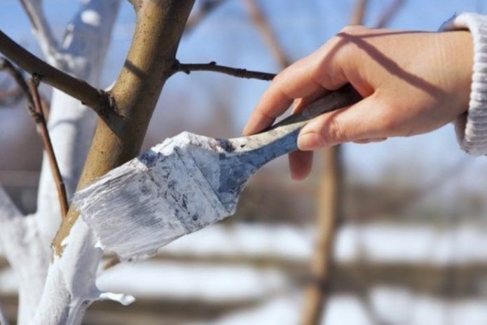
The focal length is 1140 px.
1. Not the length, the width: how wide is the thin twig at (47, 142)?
5 mm
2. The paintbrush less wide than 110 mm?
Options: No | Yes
Yes
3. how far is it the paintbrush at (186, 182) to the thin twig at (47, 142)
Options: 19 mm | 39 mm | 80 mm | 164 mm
164 mm
